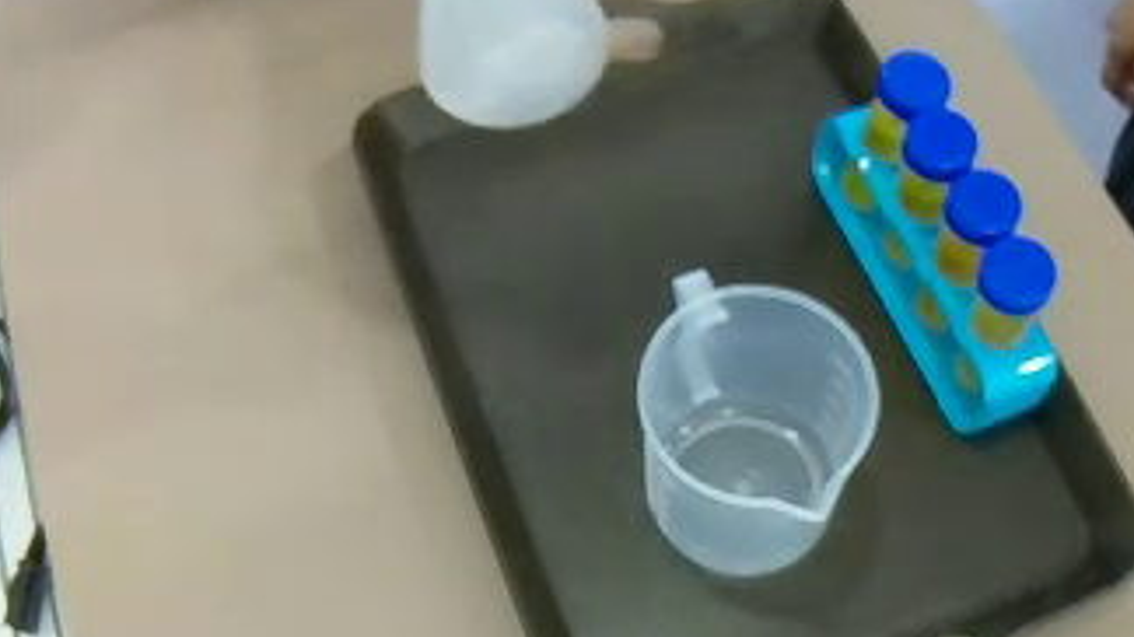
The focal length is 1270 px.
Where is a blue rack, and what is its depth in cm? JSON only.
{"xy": [981, 386], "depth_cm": 57.6}
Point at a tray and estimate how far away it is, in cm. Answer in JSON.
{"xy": [540, 239], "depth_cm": 65.7}
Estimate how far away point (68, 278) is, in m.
0.643
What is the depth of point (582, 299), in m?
0.643
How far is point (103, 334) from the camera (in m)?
0.631
